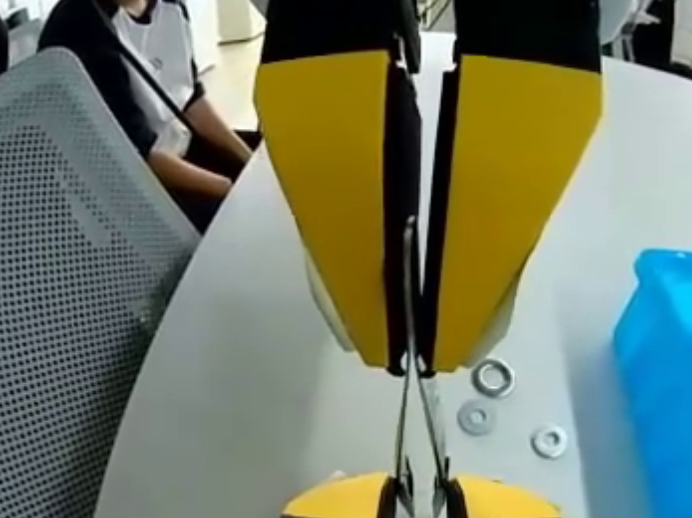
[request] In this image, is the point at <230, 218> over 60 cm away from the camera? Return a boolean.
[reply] false
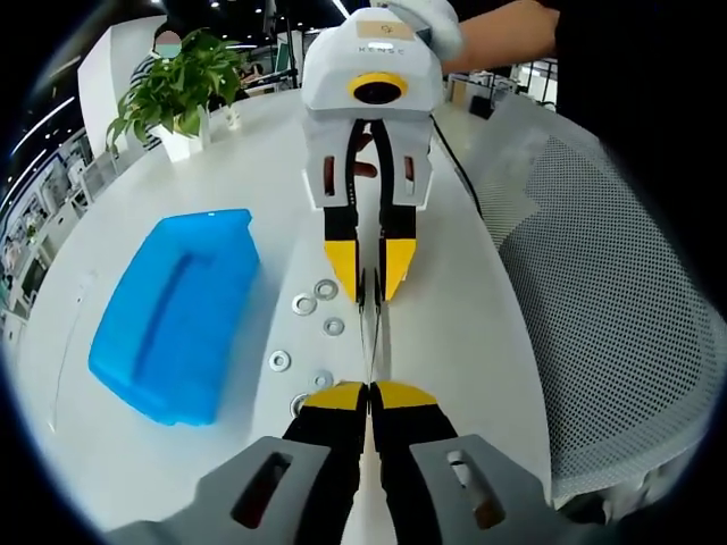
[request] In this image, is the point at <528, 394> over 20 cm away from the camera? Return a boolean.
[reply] false
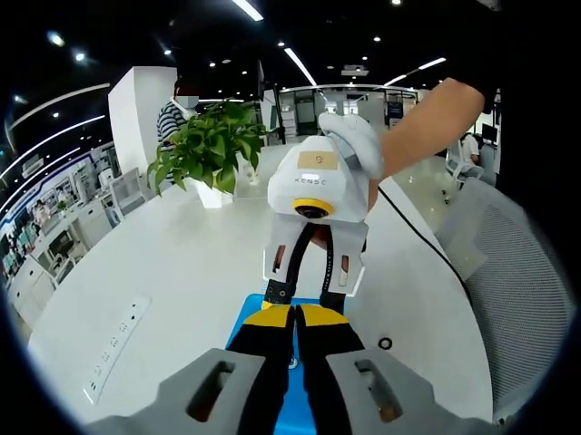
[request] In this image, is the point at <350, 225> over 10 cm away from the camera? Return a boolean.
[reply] true
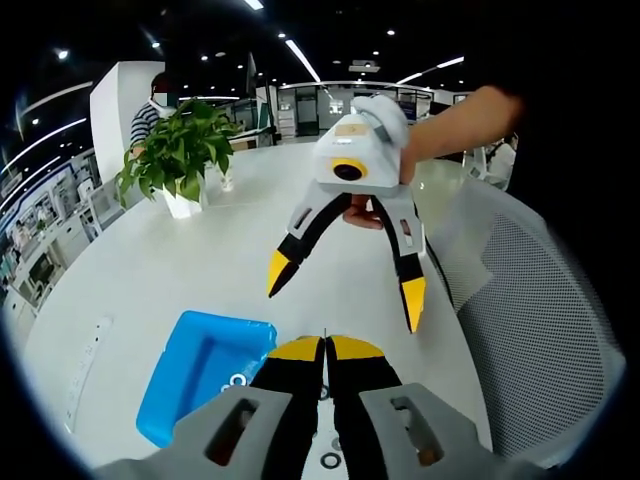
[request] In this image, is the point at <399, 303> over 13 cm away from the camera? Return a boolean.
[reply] true
